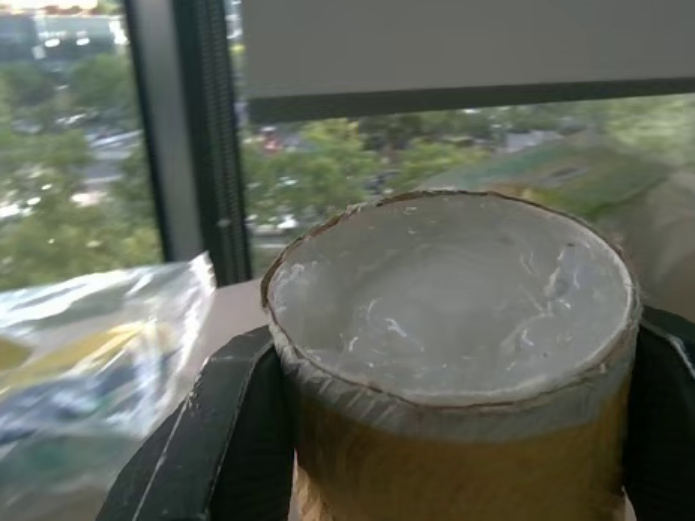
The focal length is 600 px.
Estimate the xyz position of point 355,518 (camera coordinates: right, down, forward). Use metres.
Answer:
(0.001, 0.035, 0.078)

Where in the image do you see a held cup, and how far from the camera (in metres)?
[455, 389], 0.067 metres

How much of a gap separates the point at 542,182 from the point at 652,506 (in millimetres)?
413

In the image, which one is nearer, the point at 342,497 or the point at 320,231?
the point at 342,497

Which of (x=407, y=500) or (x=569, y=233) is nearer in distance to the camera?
(x=407, y=500)

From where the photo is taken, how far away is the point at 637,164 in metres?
0.52

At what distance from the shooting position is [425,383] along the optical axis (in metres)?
0.07

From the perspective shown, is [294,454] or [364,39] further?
[364,39]

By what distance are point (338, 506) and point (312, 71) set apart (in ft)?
2.19

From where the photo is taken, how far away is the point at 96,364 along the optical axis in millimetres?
318

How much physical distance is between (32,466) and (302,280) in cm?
26.4

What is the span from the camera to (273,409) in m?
0.08

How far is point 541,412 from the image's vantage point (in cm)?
6.6

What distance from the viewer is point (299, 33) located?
26.78 inches

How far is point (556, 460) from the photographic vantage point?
6.9cm

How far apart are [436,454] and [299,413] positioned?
22mm

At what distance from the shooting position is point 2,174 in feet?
2.88

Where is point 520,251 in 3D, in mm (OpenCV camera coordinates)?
(28, -1, 95)
